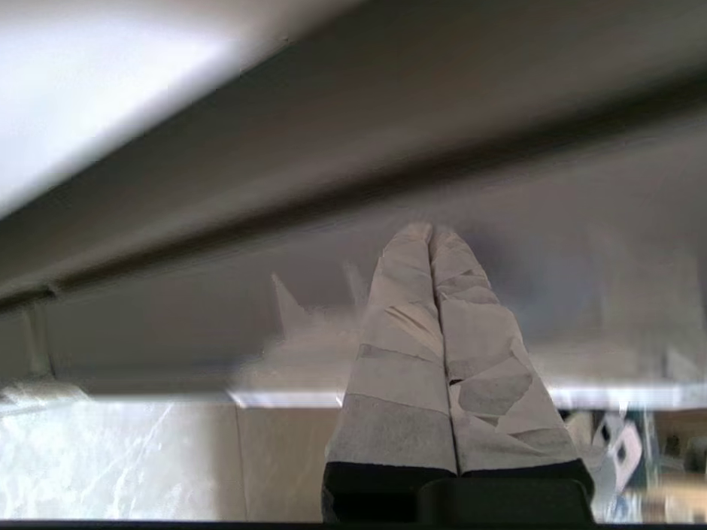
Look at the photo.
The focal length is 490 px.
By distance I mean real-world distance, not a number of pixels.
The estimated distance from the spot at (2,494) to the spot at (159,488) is 12.3 inches.
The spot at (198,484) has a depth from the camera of 49.8 inches.
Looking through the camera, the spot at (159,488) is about 46.8 inches away.
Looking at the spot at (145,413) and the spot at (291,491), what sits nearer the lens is the spot at (145,413).
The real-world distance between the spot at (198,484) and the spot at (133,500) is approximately 6.5 inches.
